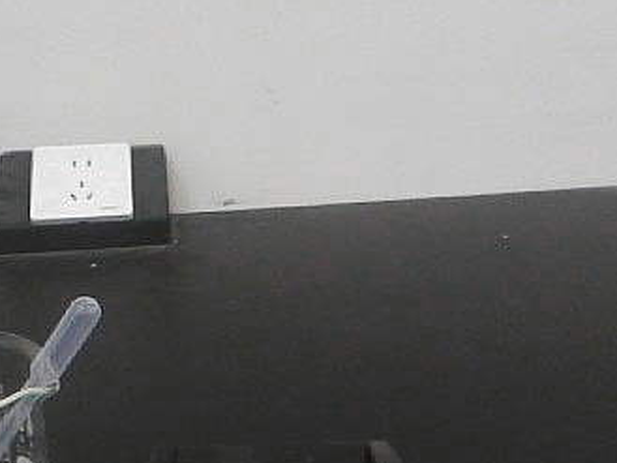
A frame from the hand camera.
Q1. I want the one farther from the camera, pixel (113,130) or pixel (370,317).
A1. pixel (113,130)

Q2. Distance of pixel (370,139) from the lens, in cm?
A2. about 86.9 centimeters

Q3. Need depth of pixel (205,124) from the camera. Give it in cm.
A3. about 84.5 centimeters

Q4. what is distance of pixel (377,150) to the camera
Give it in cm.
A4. about 87.4 centimeters

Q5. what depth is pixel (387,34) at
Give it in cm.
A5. about 84.0 centimeters

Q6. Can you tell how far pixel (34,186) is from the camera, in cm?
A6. about 78.8 centimeters

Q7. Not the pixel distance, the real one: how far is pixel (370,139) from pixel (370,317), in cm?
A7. about 28.2 centimeters

